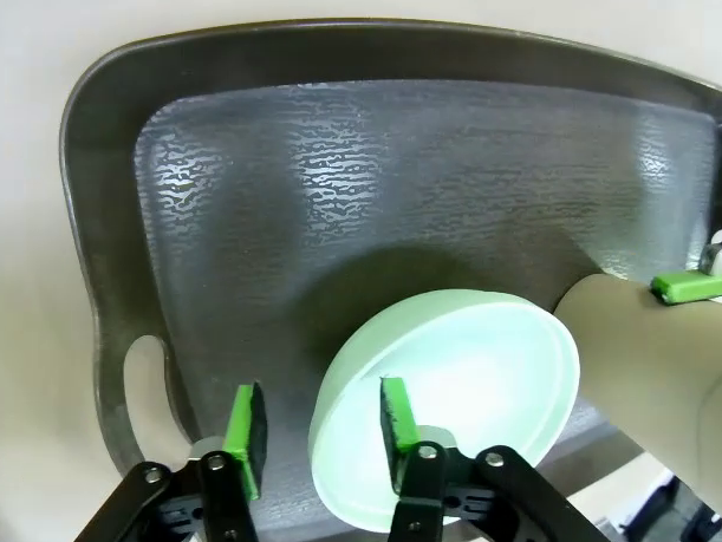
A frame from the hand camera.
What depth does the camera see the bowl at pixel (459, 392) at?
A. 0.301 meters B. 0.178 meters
B
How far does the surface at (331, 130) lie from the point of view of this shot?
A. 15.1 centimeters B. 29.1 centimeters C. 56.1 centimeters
A
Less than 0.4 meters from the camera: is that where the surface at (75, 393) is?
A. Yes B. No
A
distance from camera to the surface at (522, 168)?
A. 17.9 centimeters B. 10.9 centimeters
A
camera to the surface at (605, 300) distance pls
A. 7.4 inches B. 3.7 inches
A
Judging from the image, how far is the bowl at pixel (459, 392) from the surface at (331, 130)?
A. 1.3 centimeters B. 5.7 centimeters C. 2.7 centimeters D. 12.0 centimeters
D
